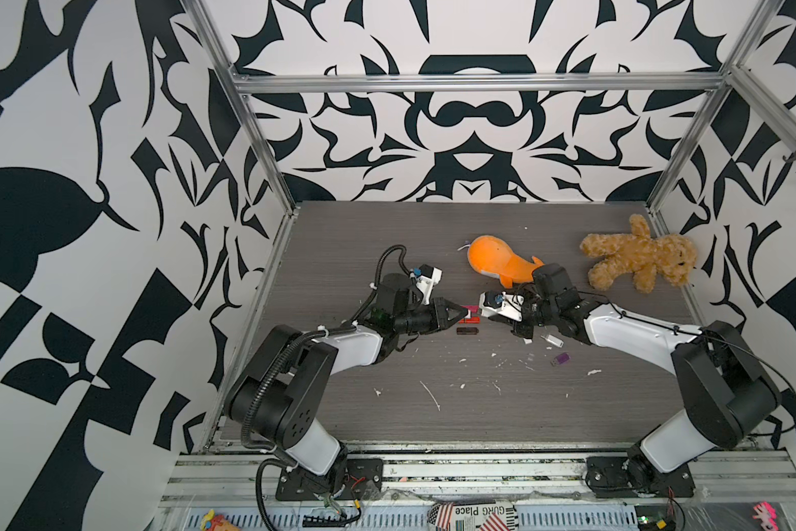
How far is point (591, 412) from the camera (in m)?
0.842
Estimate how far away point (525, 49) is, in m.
0.895
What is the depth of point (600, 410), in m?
0.839
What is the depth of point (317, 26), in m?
0.852
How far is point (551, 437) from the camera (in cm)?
81.1
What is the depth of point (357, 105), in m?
0.999
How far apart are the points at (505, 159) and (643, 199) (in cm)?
50.1
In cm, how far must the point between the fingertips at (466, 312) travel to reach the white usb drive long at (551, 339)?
23.1
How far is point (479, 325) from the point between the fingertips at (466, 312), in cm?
10.9
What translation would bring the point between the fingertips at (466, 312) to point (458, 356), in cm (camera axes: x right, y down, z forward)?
-1.8, 11.2, 4.7
